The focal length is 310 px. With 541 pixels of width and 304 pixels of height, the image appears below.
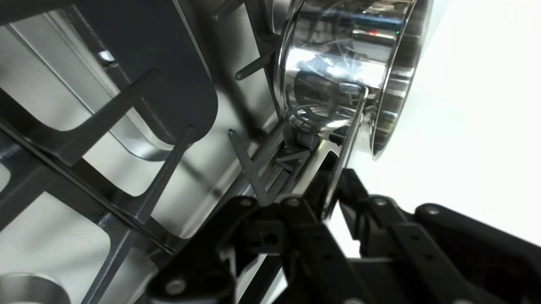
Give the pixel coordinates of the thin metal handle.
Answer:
(347, 148)

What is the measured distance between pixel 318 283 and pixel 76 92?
22.2 centimetres

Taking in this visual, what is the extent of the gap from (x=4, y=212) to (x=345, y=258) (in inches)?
6.20

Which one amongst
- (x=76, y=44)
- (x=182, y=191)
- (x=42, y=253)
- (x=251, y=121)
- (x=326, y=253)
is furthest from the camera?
(x=251, y=121)

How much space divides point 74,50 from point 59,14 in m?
0.023

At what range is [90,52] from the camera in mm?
208

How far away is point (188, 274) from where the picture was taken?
86 mm

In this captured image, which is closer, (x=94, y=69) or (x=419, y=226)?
(x=419, y=226)

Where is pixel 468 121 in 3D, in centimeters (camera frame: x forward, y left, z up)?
(54.7, -34.5, 5.6)

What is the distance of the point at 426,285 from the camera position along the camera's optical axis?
75 millimetres

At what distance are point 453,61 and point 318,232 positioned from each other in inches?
26.70

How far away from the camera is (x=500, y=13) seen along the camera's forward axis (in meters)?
0.671

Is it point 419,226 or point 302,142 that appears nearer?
point 419,226

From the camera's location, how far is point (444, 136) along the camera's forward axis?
545mm

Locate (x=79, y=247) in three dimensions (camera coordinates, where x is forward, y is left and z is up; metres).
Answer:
(0.264, 0.164, -0.081)

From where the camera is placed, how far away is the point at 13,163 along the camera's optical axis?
0.511ft

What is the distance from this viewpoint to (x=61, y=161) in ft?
0.525

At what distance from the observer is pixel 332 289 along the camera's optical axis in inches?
2.87
